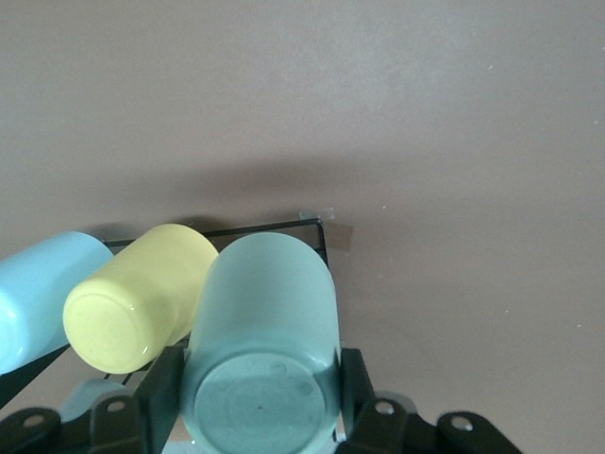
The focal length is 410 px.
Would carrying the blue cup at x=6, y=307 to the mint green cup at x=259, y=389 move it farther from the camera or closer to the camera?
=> closer
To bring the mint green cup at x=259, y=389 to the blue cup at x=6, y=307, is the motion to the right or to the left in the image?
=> left
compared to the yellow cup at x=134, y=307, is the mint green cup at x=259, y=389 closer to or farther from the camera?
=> closer
